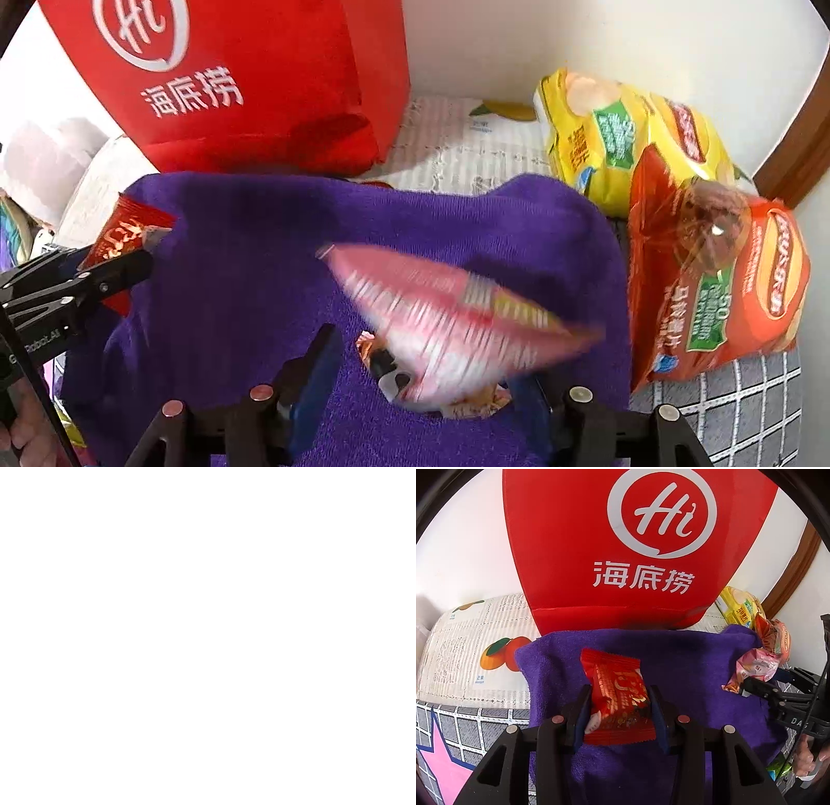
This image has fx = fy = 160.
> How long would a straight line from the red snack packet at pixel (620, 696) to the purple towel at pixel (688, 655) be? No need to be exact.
approximately 0.12 metres
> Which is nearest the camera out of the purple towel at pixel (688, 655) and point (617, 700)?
point (617, 700)
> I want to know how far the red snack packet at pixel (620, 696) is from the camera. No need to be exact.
approximately 0.09 metres
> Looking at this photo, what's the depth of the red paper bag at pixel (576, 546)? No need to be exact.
approximately 0.10 metres
